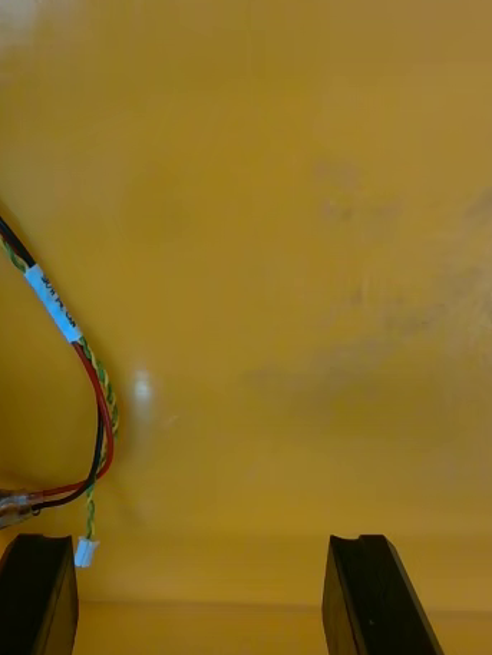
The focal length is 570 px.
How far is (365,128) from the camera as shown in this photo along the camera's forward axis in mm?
124

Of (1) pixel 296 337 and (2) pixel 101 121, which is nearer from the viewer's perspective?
(2) pixel 101 121

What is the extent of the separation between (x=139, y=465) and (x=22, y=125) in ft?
0.36

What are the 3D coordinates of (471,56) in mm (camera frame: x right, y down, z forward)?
(46, -56, 115)

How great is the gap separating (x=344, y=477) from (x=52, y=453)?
0.309 feet

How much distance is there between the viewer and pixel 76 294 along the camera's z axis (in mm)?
152

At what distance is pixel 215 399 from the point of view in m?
0.17

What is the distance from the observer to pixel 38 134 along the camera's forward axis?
128 millimetres

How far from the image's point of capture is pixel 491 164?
0.13 m

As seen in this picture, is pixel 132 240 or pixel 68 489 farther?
pixel 68 489

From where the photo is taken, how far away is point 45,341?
0.16 meters

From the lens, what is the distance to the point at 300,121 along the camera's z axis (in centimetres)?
12.4

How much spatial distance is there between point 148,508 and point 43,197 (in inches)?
4.43

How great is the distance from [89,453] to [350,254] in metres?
0.11

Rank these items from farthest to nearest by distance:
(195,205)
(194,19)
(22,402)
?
(22,402), (195,205), (194,19)

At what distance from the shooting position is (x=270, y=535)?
19.9cm

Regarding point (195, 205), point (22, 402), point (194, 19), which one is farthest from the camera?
point (22, 402)

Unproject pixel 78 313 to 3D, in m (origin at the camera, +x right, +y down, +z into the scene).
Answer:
(-0.047, -0.004, 0.155)

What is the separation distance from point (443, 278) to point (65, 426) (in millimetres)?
120

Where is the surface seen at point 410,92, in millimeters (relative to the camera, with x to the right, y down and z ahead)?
(35, -50, 119)

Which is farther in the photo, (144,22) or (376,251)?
(376,251)

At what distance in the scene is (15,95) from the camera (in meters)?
0.12

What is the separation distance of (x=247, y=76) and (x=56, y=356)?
95mm
